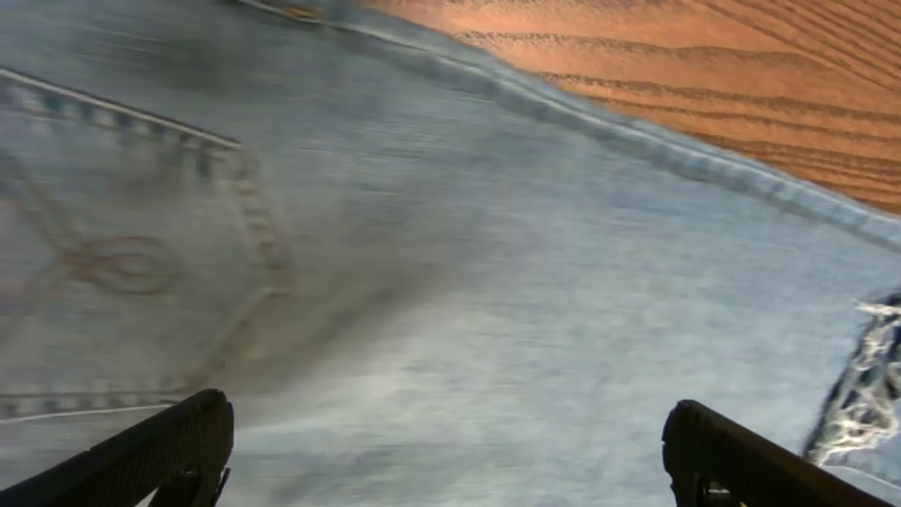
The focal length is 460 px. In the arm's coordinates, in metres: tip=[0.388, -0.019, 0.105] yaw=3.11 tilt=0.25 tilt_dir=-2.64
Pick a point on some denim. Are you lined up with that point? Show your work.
Denim: at (342, 227)
Going straight down, the gripper lands at: (394, 249)
Offset right in the image ~ -0.020 m
Offset up in the image ~ 0.011 m
Image right, in the arm's axes = (cos(yaw), sin(yaw)) = (cos(3.11), sin(3.11)) = (-1.000, 0.032)
Image up, in the arm's axes = (-sin(yaw), cos(yaw)) = (-0.032, -1.000)
Move = offset right * image right + offset up * image up = -0.020 * (-1.000, 0.032) + 0.011 * (-0.032, -1.000) = (0.020, -0.012) m
Goal = tip + move = (0.388, -0.019) + (0.020, -0.012) = (0.408, -0.031) m
Distance to move = sqrt(0.020**2 + (-0.012)**2) = 0.023 m
Lined up (within 0.02 m)? 0.023 >= 0.02, so no
